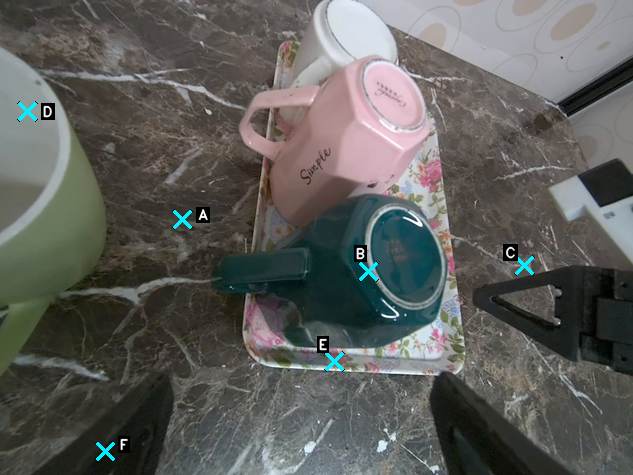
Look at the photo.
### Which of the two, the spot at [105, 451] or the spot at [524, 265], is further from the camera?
spot at [524, 265]

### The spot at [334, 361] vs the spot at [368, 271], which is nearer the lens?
spot at [368, 271]

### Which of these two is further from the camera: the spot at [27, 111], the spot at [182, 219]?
spot at [182, 219]

